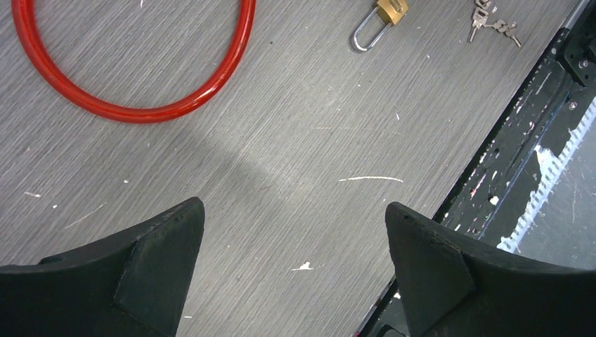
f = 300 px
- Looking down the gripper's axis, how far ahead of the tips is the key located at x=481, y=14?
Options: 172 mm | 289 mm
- 289 mm
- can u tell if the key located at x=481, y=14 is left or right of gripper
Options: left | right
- right
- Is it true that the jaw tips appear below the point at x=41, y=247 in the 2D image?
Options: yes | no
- no
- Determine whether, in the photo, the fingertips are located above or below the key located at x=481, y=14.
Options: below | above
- below
